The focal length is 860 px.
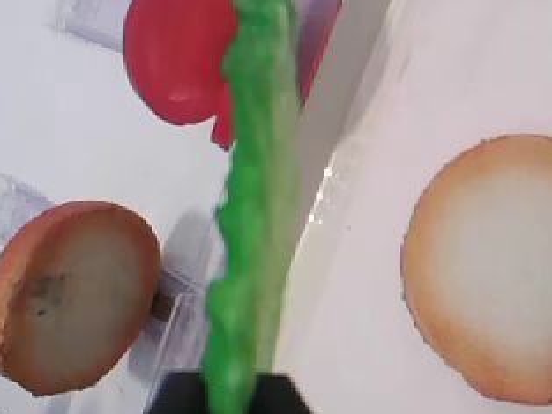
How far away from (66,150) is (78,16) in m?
0.075

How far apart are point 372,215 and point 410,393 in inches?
3.06

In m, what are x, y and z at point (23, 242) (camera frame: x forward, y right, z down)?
(0.359, -0.107, 0.015)

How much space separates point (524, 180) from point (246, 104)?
0.696 feet

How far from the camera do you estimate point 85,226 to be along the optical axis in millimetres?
376

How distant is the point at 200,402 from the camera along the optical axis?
0.106 m

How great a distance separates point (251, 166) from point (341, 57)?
0.835ft

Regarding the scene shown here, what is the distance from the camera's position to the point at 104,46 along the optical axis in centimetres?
47.6

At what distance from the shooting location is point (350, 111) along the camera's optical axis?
38.9 cm

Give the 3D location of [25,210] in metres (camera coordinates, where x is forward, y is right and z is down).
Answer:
(0.498, -0.147, 0.002)

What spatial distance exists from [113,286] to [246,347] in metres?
0.296

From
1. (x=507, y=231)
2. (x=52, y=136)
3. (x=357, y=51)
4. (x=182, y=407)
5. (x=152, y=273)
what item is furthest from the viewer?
(x=52, y=136)

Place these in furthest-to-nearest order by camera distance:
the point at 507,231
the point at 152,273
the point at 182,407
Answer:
the point at 152,273, the point at 507,231, the point at 182,407

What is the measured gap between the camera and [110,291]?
400mm

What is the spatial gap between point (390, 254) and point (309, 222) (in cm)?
4.3

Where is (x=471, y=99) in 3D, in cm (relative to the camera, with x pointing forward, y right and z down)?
(35.9, 7.9, -4.4)

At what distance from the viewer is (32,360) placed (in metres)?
0.372

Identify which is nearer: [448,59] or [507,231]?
[507,231]

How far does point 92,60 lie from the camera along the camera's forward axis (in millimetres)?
481

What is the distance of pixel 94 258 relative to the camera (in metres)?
0.385

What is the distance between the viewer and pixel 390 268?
370 millimetres

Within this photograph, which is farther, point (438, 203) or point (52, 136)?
point (52, 136)

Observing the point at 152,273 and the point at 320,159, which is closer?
the point at 320,159
